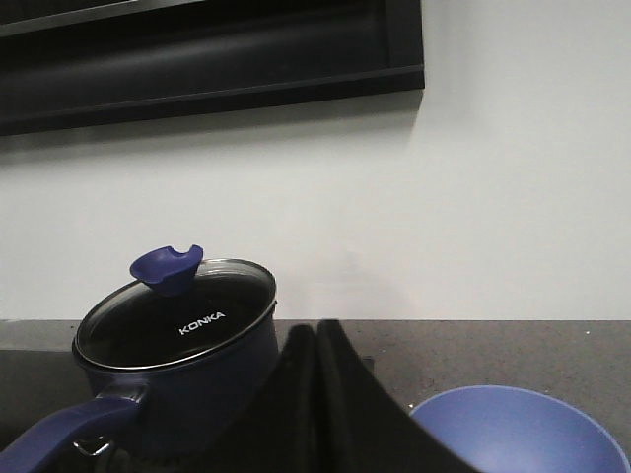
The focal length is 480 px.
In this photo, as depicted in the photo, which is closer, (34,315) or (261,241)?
(261,241)

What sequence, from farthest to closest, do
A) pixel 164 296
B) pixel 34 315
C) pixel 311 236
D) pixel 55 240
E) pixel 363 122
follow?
pixel 34 315, pixel 55 240, pixel 311 236, pixel 363 122, pixel 164 296

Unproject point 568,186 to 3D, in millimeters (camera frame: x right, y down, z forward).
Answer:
(294, -47, 575)

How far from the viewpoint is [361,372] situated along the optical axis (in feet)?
0.29

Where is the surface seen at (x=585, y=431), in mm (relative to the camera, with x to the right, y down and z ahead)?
(192, 148, 352)

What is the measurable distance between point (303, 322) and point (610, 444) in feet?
1.40

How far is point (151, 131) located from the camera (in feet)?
2.17

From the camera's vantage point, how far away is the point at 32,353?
715 mm

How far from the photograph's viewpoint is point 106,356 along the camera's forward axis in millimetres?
374

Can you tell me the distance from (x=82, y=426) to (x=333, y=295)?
0.42 m

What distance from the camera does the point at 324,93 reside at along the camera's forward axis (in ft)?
1.73

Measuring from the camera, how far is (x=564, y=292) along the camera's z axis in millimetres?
619

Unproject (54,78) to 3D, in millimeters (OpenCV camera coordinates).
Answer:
(-332, -186, 611)

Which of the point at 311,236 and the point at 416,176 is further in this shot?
the point at 311,236

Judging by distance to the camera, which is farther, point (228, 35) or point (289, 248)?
point (289, 248)

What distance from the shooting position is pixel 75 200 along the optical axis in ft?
2.38

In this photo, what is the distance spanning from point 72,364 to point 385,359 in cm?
42.9

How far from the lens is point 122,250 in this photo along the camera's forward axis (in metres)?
0.74

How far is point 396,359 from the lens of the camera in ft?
1.91

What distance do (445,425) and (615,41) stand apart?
1.376 ft

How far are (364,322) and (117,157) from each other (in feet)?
1.37

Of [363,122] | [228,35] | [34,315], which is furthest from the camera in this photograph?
[34,315]

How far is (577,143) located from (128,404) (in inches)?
20.66
